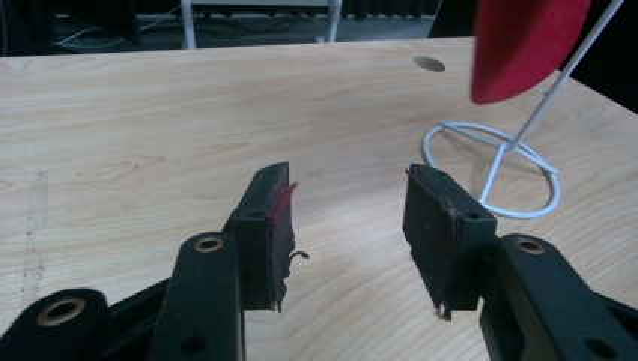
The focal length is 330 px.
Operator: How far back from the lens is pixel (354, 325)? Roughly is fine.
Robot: 8 in
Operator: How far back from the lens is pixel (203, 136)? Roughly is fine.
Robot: 12 in
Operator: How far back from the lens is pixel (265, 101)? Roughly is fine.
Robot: 14 in
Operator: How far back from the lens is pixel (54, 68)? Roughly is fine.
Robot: 13 in
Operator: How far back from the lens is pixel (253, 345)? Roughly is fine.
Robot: 7 in
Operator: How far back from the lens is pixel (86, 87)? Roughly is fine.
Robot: 13 in
